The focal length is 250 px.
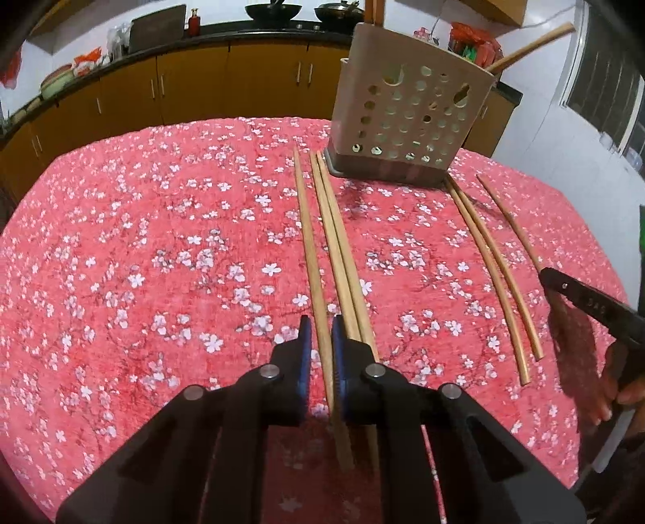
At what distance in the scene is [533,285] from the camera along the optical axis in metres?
0.181

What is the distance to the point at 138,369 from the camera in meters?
0.099

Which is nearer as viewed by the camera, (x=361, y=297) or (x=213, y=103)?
(x=361, y=297)

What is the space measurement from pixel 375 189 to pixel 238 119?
21.7cm

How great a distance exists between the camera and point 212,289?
137mm

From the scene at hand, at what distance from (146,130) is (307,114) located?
113.6 centimetres

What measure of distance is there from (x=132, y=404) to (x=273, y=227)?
14.9 centimetres

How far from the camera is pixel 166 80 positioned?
80.6 cm

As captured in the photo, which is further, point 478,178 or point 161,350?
point 478,178

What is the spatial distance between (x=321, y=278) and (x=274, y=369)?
3.36 inches

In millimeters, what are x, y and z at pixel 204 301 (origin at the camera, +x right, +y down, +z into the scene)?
(-68, 22, 132)

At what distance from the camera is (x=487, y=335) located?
0.143m

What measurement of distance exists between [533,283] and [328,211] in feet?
0.717

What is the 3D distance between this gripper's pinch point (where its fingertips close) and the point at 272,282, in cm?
4.1

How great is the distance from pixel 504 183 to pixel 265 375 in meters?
0.442

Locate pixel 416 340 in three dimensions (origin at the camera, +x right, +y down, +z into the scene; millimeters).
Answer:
(57, 46, 136)

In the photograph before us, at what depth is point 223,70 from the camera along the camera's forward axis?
0.877 meters

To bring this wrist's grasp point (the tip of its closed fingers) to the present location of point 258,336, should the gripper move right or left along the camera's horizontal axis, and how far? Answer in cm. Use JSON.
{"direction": "left", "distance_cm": 3.3}

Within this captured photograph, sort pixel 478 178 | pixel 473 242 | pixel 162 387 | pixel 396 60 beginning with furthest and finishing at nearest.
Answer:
pixel 478 178, pixel 473 242, pixel 396 60, pixel 162 387

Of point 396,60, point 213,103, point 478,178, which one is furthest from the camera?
point 213,103

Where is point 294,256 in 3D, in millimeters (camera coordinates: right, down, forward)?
(-18, -4, 161)

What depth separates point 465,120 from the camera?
179 millimetres

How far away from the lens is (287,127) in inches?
10.99

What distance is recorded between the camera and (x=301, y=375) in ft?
0.242

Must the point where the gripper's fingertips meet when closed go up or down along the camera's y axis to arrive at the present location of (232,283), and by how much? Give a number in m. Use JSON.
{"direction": "up", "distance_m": 0.022}

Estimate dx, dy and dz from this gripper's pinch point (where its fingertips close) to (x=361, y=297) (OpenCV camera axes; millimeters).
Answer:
(24, -15, 13)

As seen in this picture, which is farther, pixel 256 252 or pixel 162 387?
pixel 256 252
